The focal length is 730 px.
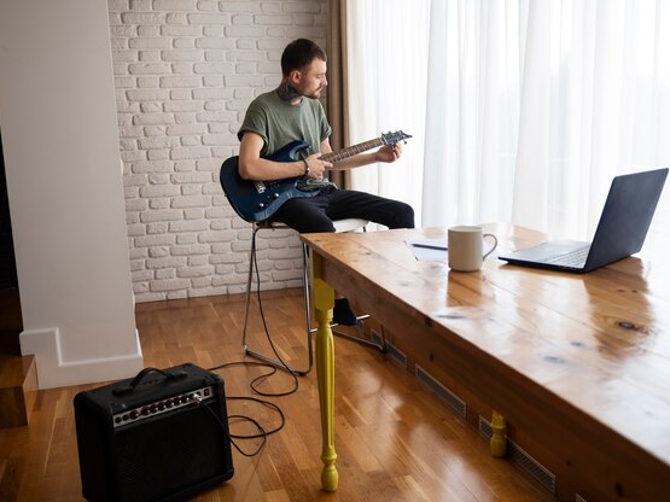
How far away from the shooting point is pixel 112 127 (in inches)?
115

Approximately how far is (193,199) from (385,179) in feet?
4.07

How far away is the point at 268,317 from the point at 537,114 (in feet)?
6.47

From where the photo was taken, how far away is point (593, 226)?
223 cm

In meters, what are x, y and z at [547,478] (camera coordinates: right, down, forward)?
(0.60, 0.65, 2.06)

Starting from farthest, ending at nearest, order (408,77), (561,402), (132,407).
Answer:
(408,77) > (132,407) > (561,402)

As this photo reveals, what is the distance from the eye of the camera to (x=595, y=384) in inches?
36.6

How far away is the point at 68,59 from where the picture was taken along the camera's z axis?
286 cm

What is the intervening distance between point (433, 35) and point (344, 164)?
0.68 meters

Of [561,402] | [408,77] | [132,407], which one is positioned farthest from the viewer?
[408,77]

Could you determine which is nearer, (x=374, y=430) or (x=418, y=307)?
(x=418, y=307)

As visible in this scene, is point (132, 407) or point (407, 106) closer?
point (132, 407)

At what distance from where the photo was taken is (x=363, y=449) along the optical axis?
232 centimetres

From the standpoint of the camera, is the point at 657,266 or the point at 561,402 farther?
the point at 657,266

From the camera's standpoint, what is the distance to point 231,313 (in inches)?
159

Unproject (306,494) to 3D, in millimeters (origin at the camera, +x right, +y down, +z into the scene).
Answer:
(-82, 693, 2070)

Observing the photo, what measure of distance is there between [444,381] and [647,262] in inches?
46.7

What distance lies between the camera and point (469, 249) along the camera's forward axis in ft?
5.20

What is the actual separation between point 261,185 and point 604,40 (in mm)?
1494

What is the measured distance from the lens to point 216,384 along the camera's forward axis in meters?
2.12

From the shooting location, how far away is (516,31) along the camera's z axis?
102 inches

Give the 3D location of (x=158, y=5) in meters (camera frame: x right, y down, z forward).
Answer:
(-1.00, -1.39, 4.14)

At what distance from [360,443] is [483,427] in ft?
1.34
